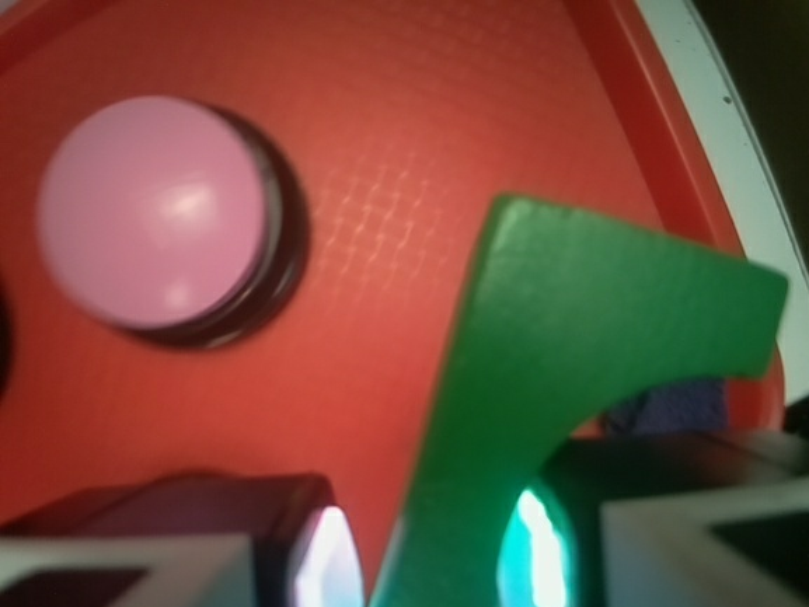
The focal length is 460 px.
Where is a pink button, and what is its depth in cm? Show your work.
Location: (150, 209)
Edges: (145, 97), (157, 326)
Apparent size = √((157 - 145)² + (326 - 97)²) = 229 px
Physical size ≈ 7.0 cm
Distance from the camera = focal length · physical size / apparent size = 460 · 7.0 / 229 = 14.1 cm
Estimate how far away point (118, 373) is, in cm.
16.7
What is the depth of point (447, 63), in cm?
16.8
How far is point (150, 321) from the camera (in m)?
0.136
